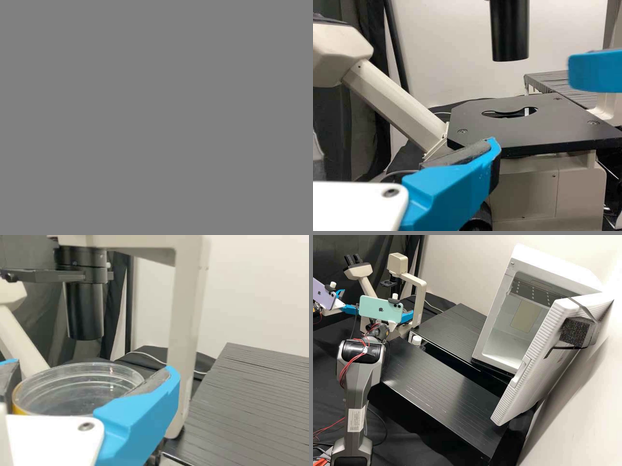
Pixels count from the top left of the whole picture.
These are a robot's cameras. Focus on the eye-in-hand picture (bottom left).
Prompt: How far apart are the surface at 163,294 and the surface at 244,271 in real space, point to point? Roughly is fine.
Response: 327 mm.

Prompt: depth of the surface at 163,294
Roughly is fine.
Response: 940 mm.

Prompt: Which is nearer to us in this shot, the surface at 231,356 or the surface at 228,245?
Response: The surface at 231,356.

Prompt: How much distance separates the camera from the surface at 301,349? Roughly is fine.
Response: 778 mm.

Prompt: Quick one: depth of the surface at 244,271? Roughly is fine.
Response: 775 mm.

